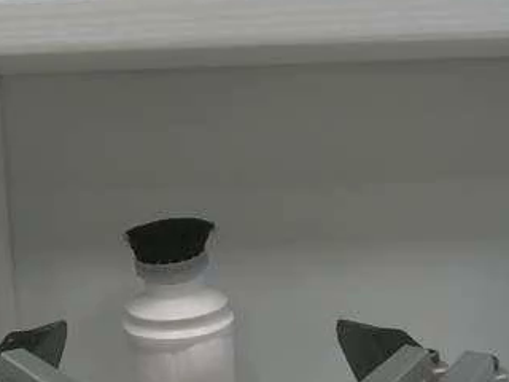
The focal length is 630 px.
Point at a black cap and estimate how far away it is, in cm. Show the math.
Position in the image: (174, 239)
Edges: (133, 248), (211, 233)
Size in the image = sqrt((211 - 133)^2 + (248 - 233)^2) = 79 px
Physical size: about 2.8 cm
Distance from the camera = focal length * physical size / size in the image = 630 * 2.8 / 79 = 22.3 cm
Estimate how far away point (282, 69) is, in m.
0.27
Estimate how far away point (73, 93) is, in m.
0.27
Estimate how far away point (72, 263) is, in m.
0.28
